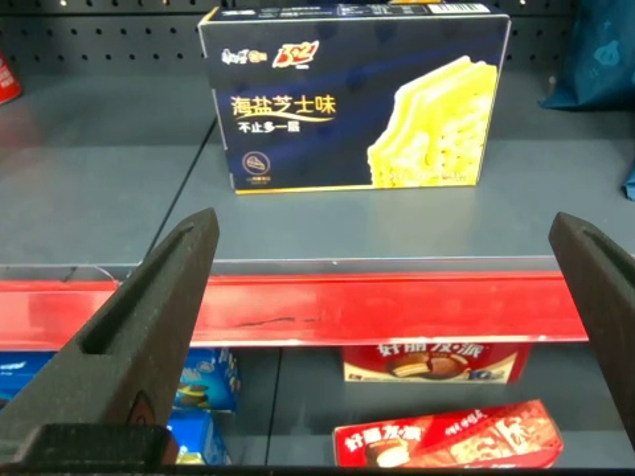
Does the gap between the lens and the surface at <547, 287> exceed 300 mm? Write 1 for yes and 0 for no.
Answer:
0
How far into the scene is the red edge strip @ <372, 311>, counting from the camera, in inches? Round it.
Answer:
10 in or so.
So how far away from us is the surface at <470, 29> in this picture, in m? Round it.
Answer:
It's about 0.25 m away.
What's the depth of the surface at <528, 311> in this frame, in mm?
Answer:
About 251 mm from the camera.
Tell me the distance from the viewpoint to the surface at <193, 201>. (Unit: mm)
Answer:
That's 312 mm.
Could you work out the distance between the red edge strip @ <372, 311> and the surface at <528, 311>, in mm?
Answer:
Best guess: 95 mm.
